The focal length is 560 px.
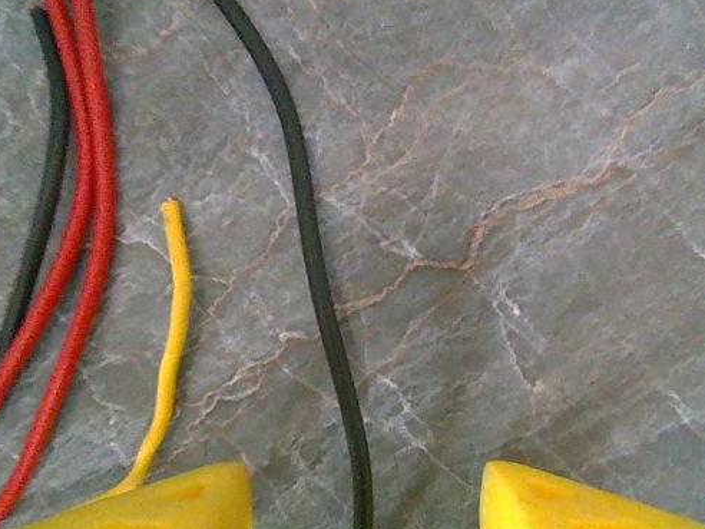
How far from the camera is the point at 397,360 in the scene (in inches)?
3.73

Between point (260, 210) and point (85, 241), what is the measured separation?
0.108 ft

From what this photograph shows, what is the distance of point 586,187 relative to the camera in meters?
0.091

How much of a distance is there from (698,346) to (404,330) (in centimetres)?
4.8

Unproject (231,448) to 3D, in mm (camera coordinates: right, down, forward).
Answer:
(-21, 32, 98)

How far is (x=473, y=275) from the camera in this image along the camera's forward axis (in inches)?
3.66

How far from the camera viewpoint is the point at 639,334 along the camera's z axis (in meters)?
0.090

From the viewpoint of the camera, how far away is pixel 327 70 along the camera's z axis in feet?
0.315

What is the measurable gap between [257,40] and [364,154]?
1.05 inches

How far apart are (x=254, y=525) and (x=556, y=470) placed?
0.053 m

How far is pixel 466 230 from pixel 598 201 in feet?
0.071

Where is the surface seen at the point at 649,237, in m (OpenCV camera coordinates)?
(0.048, -0.004, 0.089)

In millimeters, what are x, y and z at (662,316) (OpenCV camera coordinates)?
(50, 8, 89)

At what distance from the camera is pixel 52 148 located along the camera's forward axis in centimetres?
10.1

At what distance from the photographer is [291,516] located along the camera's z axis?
97 millimetres

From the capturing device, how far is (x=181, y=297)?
9.8 cm

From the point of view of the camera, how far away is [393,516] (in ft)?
0.311
